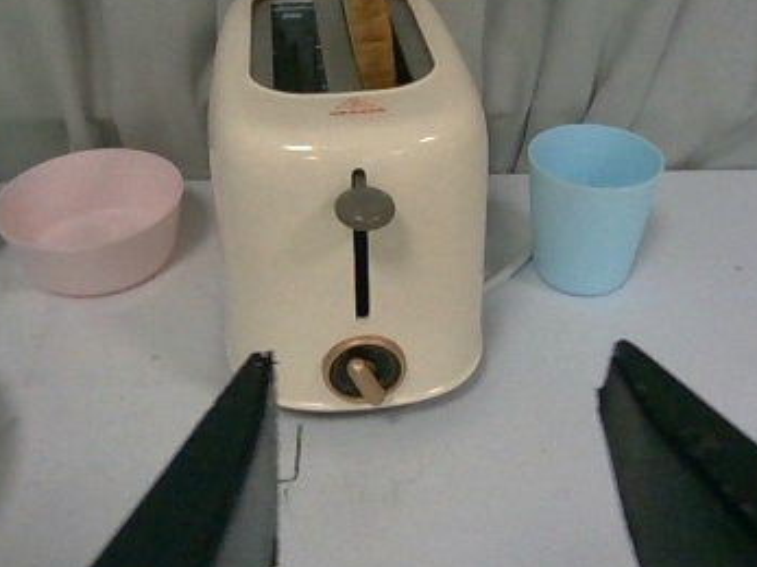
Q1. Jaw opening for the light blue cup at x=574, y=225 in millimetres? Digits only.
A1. 64

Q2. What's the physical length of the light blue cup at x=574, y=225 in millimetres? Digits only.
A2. 102

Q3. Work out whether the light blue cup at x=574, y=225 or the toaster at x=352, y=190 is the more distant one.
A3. light blue cup

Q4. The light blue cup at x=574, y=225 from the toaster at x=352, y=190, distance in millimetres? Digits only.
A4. 189

